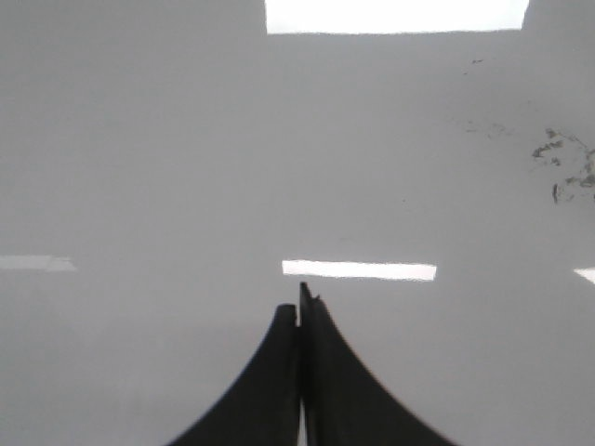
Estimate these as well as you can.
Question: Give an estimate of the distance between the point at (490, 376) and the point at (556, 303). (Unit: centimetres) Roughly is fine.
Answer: around 7 centimetres

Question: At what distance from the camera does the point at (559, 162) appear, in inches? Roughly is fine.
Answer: around 14 inches

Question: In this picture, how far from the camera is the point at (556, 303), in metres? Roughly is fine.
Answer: around 0.33 metres

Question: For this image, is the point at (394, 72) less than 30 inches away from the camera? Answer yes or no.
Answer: yes

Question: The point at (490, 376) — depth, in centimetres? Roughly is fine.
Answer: around 32 centimetres

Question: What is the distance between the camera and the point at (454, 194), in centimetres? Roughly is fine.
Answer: around 35 centimetres

